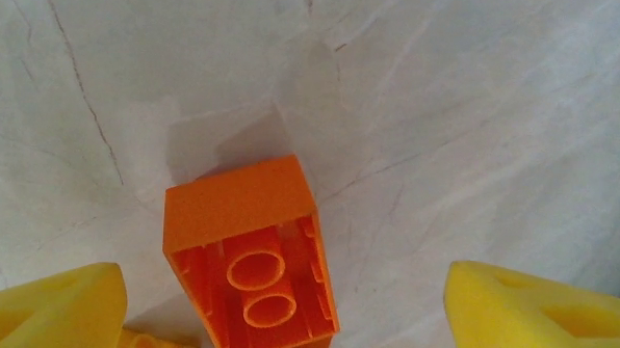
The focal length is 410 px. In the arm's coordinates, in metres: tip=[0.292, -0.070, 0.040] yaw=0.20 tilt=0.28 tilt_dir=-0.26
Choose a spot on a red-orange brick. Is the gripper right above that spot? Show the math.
Red-orange brick: pixel (240, 222)
Spot straight below the gripper: (282, 277)
Error right in the picture: about -0.008 m
Error up in the picture: about 0.018 m
Picture right, in the arm's axes = (cos(yaw), sin(yaw)) = (cos(0.20), sin(0.20)) = (0.980, 0.199)
Picture up, in the arm's axes = (-sin(yaw), cos(yaw)) = (-0.199, 0.980)
Move = error right * picture right + error up * picture up = -0.008 * (0.980, 0.199) + 0.018 * (-0.199, 0.980) = (-0.011, 0.016) m
New position = tip + move = (0.292, -0.070) + (-0.011, 0.016) = (0.281, -0.054) m
Length of the move = sqrt((-0.011)^2 + 0.016^2) = 0.019 m
Lined up (within 0.02 m)? 0.019 < 0.02, so yes
